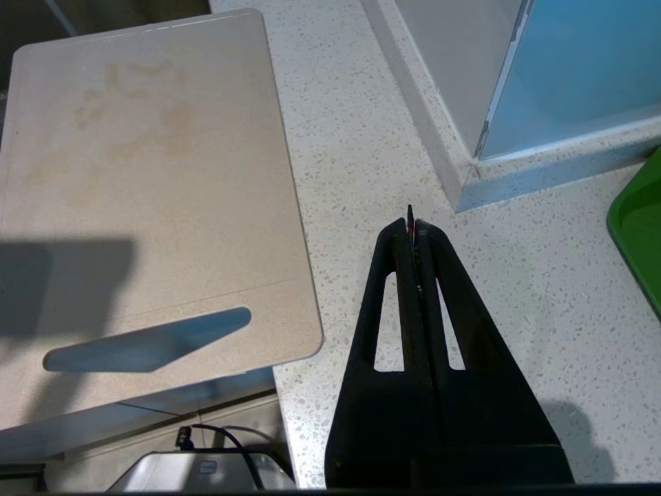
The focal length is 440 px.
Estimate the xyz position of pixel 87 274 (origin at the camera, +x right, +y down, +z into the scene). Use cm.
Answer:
(-18.5, 2.0, 35.3)

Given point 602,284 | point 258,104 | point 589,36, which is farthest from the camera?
point 258,104

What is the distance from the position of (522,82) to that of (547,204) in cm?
12.5

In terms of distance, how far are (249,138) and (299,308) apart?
0.552 feet

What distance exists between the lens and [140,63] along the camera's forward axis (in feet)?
1.484

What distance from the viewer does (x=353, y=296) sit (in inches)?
13.09

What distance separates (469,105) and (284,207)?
165 millimetres

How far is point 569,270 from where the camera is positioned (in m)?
0.327

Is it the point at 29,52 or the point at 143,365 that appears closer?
the point at 143,365

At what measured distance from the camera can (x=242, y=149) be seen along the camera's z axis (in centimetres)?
39.7

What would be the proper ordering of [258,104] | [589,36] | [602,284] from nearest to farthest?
1. [589,36]
2. [602,284]
3. [258,104]

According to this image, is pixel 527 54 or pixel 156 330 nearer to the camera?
pixel 527 54

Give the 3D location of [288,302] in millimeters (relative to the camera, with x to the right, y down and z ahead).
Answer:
(-31, 40, 332)

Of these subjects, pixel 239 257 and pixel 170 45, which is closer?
pixel 239 257

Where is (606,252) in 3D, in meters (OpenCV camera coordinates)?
(0.221, 0.004, 0.331)

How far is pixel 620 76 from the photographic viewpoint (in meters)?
0.284

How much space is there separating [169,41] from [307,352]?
353 millimetres

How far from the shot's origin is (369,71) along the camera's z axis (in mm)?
433

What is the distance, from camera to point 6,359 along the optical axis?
32.9 cm

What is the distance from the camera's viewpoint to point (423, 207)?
14.26 inches

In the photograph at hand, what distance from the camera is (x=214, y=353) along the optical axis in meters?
0.320

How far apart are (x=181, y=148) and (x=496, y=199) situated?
276mm

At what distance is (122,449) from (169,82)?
96.1 centimetres
